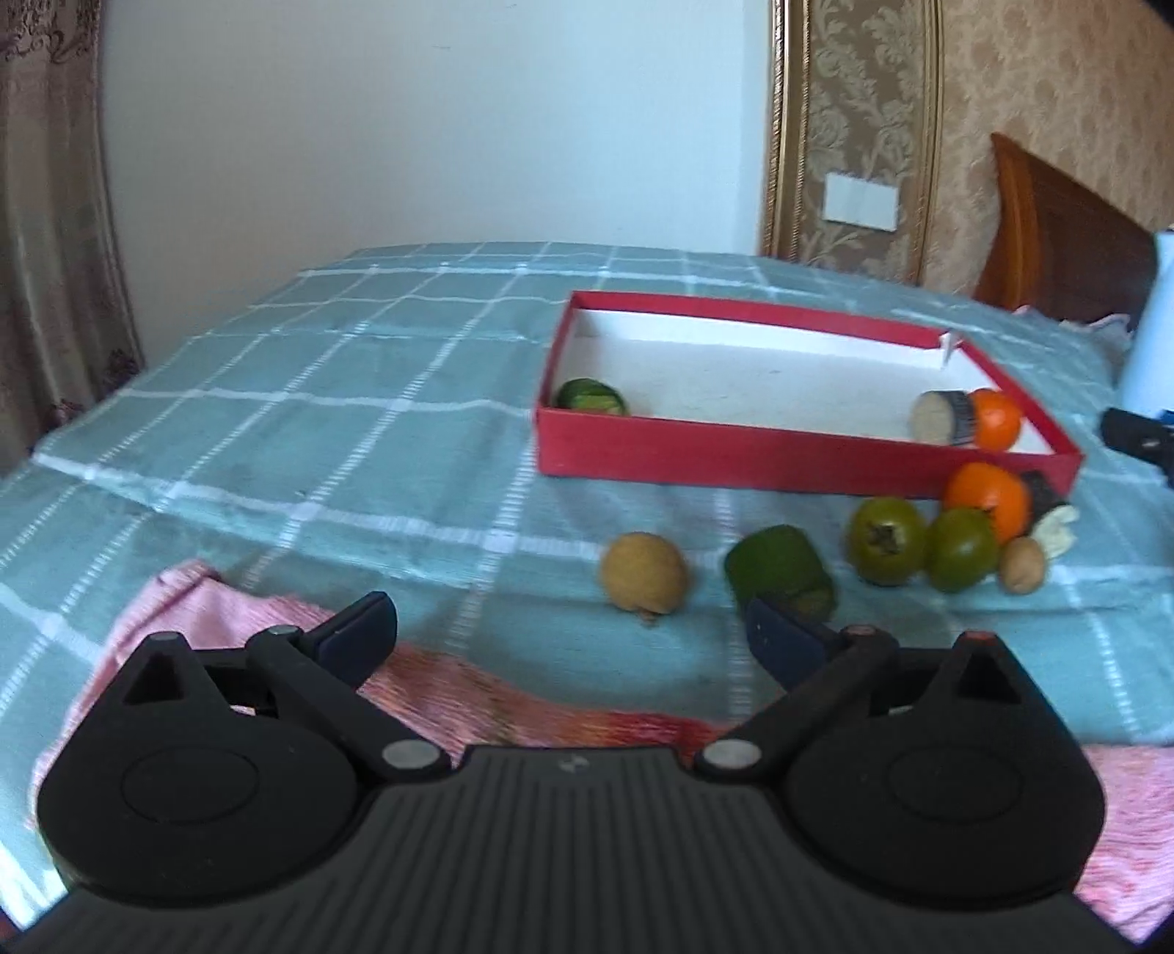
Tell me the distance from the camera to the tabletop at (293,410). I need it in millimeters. approx. 298 millimetres
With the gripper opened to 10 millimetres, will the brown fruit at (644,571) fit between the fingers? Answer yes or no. no
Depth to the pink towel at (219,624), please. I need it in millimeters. approx. 145 millimetres
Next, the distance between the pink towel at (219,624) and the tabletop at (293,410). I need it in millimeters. approx. 182 millimetres
